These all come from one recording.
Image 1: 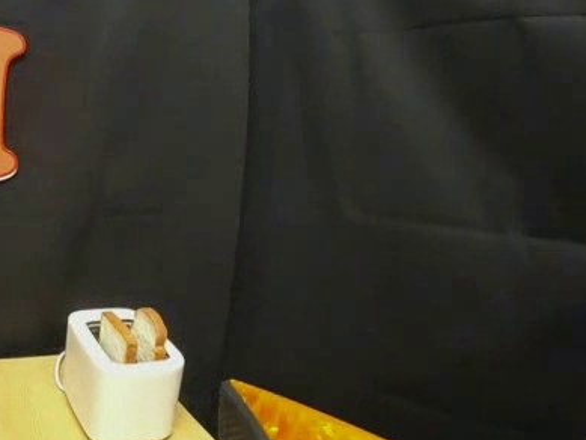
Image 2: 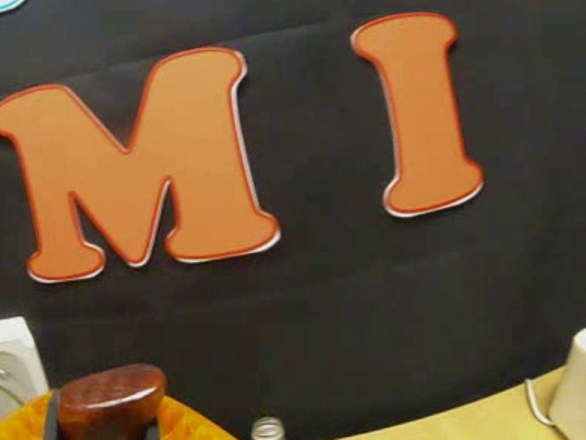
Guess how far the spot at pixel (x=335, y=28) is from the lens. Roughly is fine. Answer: 64 centimetres
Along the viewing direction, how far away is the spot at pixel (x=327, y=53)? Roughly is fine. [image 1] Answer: 89 centimetres
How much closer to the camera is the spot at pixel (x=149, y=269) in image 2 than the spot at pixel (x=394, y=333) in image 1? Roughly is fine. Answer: 14 centimetres
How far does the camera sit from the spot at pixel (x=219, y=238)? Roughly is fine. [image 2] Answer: 67 centimetres
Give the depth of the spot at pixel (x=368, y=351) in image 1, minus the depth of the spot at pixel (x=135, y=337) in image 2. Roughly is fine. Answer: 15 centimetres
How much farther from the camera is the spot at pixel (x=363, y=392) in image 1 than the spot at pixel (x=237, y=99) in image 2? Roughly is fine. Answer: 20 centimetres
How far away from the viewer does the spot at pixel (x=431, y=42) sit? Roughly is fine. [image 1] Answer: 76 centimetres
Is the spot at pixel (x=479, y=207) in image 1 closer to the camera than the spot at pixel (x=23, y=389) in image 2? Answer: no
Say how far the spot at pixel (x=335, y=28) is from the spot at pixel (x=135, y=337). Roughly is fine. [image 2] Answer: 59 centimetres
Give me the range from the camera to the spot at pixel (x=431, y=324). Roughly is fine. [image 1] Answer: 77 centimetres
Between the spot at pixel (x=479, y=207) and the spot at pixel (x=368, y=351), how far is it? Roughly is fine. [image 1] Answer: 33 centimetres
